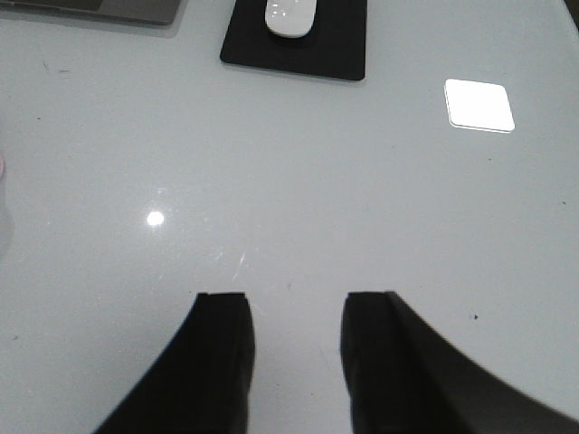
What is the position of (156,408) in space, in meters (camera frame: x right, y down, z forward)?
(-0.021, 0.033, 0.073)

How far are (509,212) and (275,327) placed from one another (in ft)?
0.799

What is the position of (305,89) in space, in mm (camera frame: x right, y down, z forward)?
(20, -128, 483)

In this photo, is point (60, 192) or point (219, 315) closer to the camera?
point (219, 315)

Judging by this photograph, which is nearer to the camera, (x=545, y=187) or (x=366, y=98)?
(x=545, y=187)

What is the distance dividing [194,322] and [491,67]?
1.767 ft

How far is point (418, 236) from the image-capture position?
0.392 meters

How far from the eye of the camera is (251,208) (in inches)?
15.51

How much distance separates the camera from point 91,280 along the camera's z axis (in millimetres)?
346

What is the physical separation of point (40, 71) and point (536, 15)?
613 millimetres

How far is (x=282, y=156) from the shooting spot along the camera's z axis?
42.9 centimetres

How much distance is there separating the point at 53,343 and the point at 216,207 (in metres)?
0.159

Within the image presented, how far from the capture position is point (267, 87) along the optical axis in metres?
0.480

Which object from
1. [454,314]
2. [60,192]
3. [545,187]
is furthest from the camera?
[545,187]

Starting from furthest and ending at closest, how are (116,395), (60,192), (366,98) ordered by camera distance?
(366,98) → (60,192) → (116,395)

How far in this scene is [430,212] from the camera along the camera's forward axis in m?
0.407

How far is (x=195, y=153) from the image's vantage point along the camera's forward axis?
0.423m

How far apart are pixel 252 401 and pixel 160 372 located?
0.248 m

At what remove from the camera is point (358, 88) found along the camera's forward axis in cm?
49.1

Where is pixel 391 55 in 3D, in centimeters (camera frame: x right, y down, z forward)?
(12.3, -17.8, 52.6)

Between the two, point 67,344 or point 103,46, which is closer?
point 67,344

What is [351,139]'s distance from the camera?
0.448m

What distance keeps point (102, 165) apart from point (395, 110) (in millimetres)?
299
